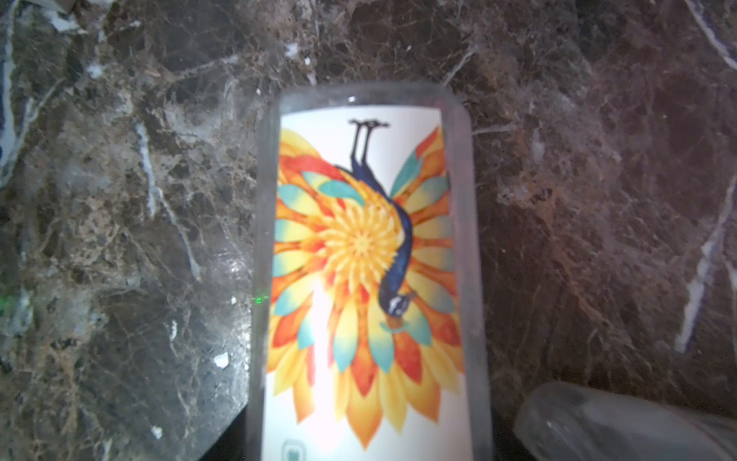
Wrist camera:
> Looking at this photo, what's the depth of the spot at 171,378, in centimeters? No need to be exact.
11
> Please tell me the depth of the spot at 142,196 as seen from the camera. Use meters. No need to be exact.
0.13
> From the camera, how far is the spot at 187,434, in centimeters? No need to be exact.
11
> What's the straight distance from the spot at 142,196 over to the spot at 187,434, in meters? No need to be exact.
0.10
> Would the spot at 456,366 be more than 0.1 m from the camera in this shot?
No.
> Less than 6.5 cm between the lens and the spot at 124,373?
No.
